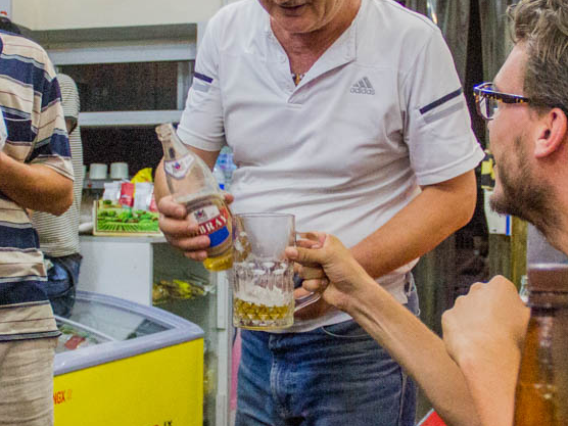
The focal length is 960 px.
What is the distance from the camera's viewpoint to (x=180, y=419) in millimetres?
3212

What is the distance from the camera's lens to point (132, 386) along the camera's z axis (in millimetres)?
2870

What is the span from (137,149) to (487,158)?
182 centimetres

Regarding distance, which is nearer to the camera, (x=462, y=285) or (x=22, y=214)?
(x=22, y=214)

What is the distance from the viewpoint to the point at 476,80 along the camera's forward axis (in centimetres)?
489

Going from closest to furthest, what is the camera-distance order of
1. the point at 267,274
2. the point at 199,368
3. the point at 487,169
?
the point at 267,274
the point at 199,368
the point at 487,169

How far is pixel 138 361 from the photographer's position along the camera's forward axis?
9.54 ft

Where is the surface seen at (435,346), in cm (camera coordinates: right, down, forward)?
(18, 16, 122)

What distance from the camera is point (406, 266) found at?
1724 mm

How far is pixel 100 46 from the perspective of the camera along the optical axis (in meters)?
5.36

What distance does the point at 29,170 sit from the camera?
1.84 m

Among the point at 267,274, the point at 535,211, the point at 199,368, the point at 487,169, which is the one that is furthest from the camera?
the point at 487,169

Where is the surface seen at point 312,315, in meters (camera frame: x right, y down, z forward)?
(0.04, 0.16, 1.59)

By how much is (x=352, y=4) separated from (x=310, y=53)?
4.6 inches

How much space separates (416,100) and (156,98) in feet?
12.0

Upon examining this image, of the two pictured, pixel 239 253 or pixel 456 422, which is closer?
pixel 456 422

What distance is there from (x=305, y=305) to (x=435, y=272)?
346 centimetres

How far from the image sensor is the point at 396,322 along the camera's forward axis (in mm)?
1237

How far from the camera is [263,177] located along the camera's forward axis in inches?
69.9

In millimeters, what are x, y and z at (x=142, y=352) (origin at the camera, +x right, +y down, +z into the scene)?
(-432, 427, 2935)

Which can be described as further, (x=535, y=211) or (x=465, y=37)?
(x=465, y=37)

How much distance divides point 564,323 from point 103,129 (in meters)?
4.79

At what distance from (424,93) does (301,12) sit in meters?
0.25
